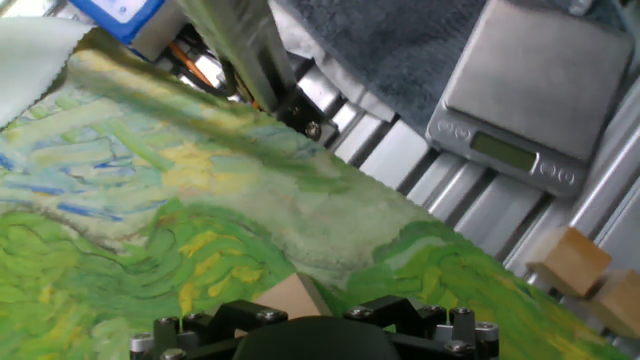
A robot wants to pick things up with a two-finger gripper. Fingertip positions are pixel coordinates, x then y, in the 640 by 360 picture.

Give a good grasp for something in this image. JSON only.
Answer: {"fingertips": [[527, 301], [585, 212]]}

